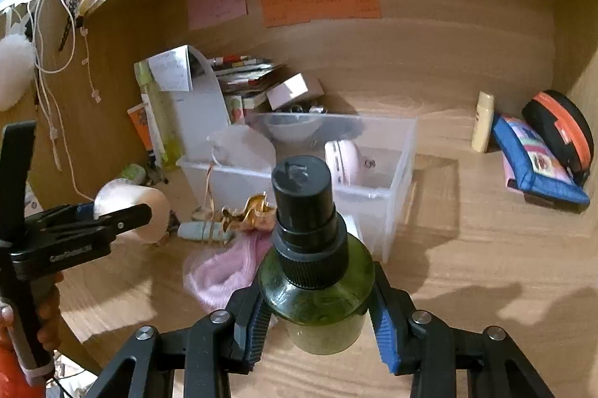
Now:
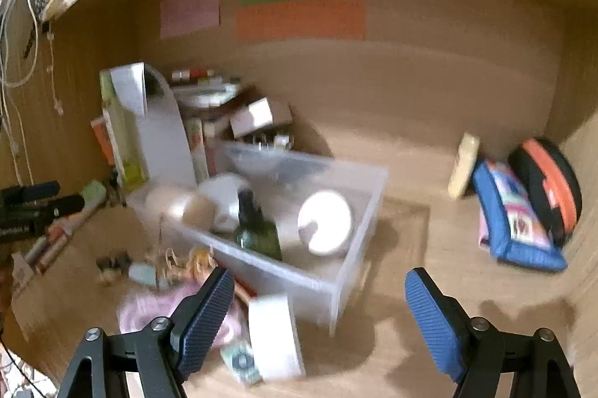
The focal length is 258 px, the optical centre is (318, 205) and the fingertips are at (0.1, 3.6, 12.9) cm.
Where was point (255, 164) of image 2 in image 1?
[295, 129]
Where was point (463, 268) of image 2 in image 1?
[495, 205]
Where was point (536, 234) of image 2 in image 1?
[556, 170]
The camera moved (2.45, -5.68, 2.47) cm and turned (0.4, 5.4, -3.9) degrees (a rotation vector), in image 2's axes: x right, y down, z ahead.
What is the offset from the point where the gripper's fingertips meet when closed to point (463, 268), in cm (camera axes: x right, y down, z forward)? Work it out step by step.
Match in image 1: (495, 205)
Lens distortion: too large to triangulate
Estimated depth ≈ 25.7 cm
Right of the camera ≈ 16.6 cm
Down from the camera ≈ 7.3 cm
Offset = (right, down, depth) - fingertips = (16.6, 7.3, 25.7) - (0.1, 3.6, 12.9) = (16.5, 3.7, 12.8) cm
If I closed now, would that point be between the fingertips? no
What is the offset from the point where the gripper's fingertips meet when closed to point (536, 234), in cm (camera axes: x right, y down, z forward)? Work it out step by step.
Match in image 1: (556, 170)
Lens distortion: too large to triangulate
Estimated depth ≈ 21.6 cm
Right of the camera ≈ 25.0 cm
Down from the camera ≈ 3.3 cm
Offset = (right, down, depth) - fingertips = (25.0, 3.3, 21.6) - (0.1, 3.6, 12.9) = (24.9, -0.3, 8.7) cm
If I closed now, would that point be between the fingertips? no
